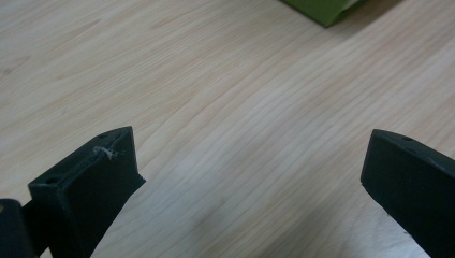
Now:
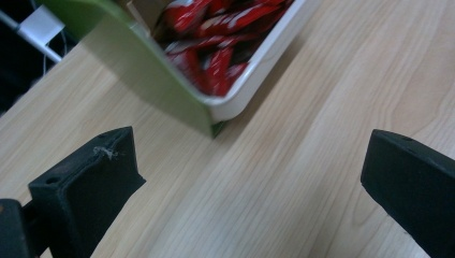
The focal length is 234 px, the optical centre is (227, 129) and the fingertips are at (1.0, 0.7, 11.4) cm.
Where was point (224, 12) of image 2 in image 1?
out of view
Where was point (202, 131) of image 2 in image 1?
[312, 18]
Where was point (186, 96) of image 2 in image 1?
out of view
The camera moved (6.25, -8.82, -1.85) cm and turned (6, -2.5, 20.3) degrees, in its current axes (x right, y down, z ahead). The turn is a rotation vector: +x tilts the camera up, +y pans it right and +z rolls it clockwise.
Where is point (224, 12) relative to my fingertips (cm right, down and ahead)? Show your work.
Match in image 1: out of view, so can't triangulate
Depth ~ 15.5 cm
Right of the camera = (x - centre x) * depth / focal length = (224 - 227) * 15.5 / 234 = -0.2 cm
Down from the camera = (y - centre y) * depth / focal length = (12 - 129) * 15.5 / 234 = -7.8 cm
From the fingertips = (right, down, depth) - fingertips = (-0.2, -7.8, 15.5) - (1.0, 0.7, 11.4) = (-1.2, -8.5, 4.1) cm
Between the fingers? no
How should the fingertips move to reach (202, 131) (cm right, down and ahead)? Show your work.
Match in image 1: (312, 18)
Lens distortion: small
With the camera's turn undone = (312, 18) rotated by (-6, 2.5, -20.3) degrees = (281, 22)
Parallax in y = 22 - 131 = -109 px
Pixels from centre = 22 - 129 = -107 px
Depth = (focal length * move down - pixels from centre * move ahead) / parallax = (234 * (-8.82) - (-107) * (-1.85)) / (-109) = (-2063.88 - 197.95) / (-109) = -2261.83 / (-109) = 20.8 cm
Right of the camera = (x - centre x) * depth / focal length = (202 - 227) * 20.8 / 234 = -2.2 cm
Down from the camera = (y - centre y) * depth / focal length = (131 - 129) * 20.8 / 234 = 0.2 cm
From the fingertips = (right, down, depth) - fingertips = (-2.2, 0.2, 20.8) - (1.0, 0.7, 11.4) = (-3.2, -0.5, 9.4) cm
Between the fingers? no
